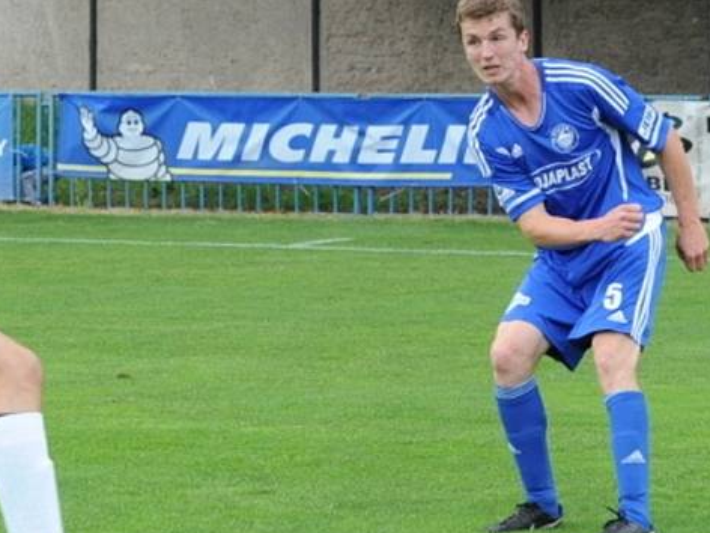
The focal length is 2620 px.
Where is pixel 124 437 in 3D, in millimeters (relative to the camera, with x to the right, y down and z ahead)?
(-1014, 750, 11468)

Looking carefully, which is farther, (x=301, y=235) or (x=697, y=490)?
(x=301, y=235)

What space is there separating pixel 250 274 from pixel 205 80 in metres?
13.9

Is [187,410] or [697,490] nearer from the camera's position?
[697,490]

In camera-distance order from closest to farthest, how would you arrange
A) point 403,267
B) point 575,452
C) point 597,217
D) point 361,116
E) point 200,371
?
point 597,217
point 575,452
point 200,371
point 403,267
point 361,116

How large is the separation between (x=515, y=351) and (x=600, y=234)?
20.9 inches

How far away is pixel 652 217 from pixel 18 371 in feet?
11.3

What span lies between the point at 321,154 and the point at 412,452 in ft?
45.0

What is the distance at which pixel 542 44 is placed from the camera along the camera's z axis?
1215 inches

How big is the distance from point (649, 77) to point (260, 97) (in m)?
7.42

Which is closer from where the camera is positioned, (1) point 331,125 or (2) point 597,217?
(2) point 597,217

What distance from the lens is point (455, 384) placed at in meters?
13.3

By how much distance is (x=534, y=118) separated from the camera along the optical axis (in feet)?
29.9

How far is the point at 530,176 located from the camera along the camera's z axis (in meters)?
9.16

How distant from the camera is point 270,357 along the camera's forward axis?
14.5 metres

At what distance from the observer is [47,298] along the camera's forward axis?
59.0 feet

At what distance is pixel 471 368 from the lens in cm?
1399

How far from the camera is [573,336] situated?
9.07m

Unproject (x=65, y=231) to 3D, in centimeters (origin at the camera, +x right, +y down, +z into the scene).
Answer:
(-264, -32, 2383)

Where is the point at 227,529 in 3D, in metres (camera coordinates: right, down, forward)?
(-0.44, 0.92, 9.13)

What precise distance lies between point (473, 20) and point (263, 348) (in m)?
6.37

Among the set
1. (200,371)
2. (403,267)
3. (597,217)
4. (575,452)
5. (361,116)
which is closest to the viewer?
(597,217)

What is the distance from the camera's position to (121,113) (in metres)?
25.2
